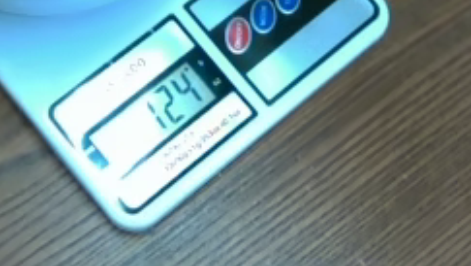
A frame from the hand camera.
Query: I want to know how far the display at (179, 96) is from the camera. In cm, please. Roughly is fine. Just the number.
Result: 26
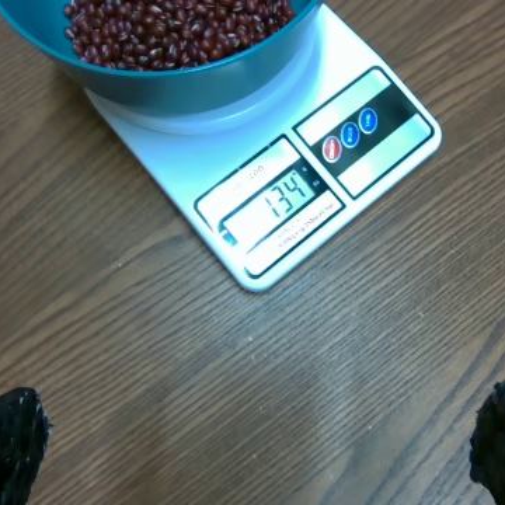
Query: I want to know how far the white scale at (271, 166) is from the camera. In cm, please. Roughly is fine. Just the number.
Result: 26
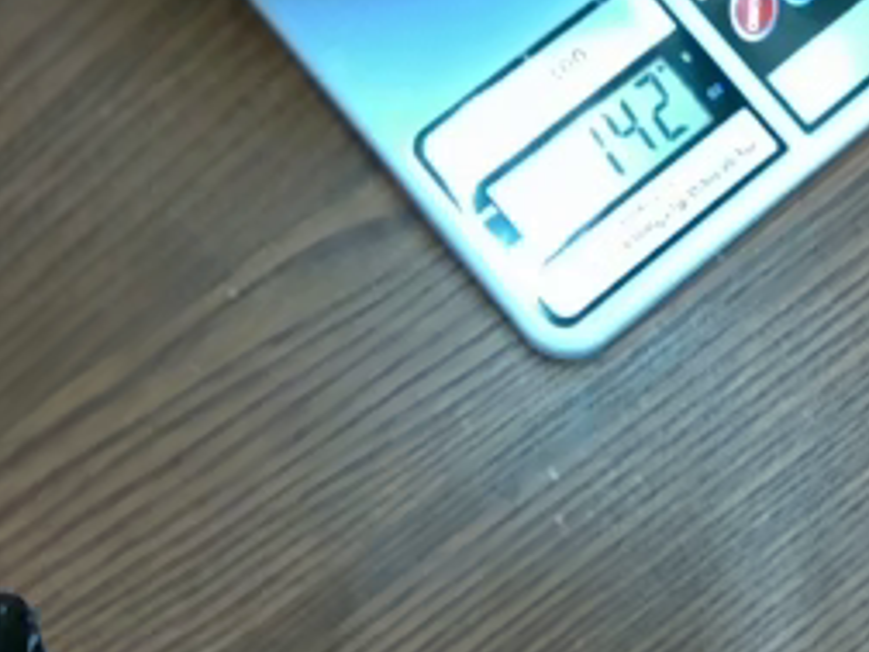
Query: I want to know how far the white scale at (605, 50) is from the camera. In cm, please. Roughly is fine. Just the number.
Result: 26
